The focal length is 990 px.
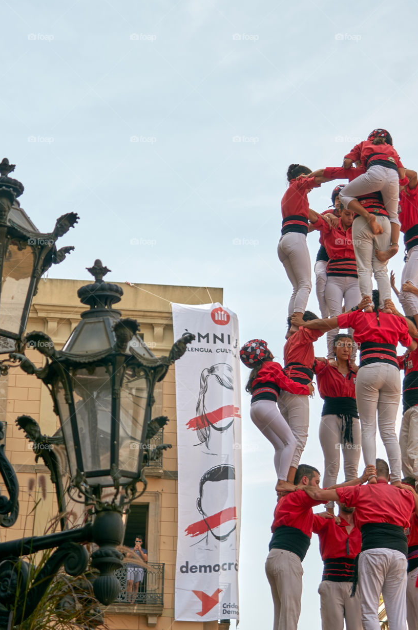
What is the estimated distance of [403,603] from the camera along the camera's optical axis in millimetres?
11366

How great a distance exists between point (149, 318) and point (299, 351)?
33.5ft

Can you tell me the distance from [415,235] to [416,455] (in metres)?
3.75

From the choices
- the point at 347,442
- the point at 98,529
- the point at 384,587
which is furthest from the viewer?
the point at 347,442

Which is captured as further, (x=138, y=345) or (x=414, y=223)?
(x=414, y=223)

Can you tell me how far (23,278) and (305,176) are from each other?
9082mm

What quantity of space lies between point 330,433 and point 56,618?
8678mm

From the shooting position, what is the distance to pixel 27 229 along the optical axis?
7298 millimetres

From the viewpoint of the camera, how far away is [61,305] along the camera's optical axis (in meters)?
24.0

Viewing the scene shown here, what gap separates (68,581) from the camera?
20.6ft

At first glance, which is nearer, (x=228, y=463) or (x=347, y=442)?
(x=347, y=442)

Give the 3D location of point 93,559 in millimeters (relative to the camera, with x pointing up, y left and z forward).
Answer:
(-1469, 693, 5937)

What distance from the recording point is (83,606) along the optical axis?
21.1 feet

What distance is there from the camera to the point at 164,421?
6.82 metres

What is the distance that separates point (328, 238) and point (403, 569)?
6682 millimetres

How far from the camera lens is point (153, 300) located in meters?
24.7

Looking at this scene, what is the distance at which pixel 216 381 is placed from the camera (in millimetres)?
23080

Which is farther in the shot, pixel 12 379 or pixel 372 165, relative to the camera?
pixel 12 379

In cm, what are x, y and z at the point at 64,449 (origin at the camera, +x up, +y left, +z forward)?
(-95, 102, 699)

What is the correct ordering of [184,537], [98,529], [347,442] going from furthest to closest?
1. [184,537]
2. [347,442]
3. [98,529]

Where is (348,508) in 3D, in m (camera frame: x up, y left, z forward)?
(-2.55, -1.84, 13.02)

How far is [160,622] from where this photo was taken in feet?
70.8

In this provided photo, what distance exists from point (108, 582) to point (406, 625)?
650 cm
